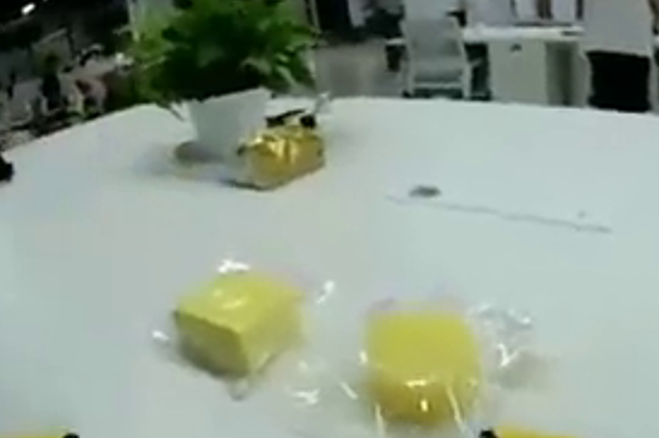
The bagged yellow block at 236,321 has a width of 3.9 inches.
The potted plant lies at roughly 33.9 inches from the camera.
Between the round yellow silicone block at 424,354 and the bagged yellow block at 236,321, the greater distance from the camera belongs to the bagged yellow block.
